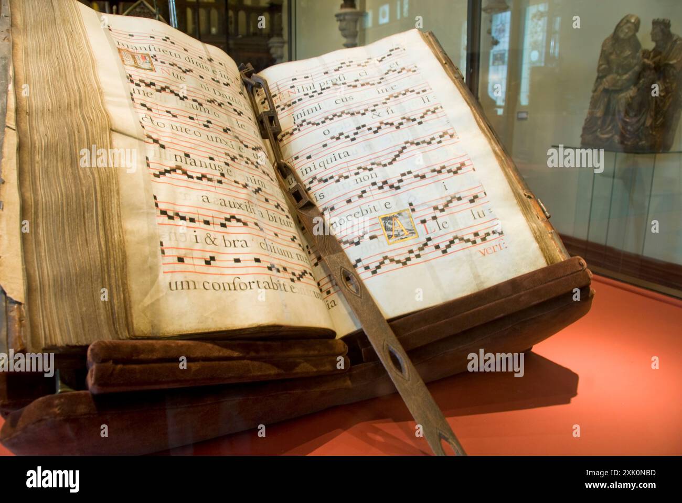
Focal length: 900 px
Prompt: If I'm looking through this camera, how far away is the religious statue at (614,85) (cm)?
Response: Around 310.1 centimetres.

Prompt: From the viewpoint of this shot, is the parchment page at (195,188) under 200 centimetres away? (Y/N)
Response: Y.

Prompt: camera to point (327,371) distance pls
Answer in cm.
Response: Around 155.0 centimetres.

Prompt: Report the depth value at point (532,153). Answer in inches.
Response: Around 141.6 inches.

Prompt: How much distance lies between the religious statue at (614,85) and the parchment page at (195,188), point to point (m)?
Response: Around 1.995 metres.

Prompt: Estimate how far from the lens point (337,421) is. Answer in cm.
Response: Around 160.8 centimetres.

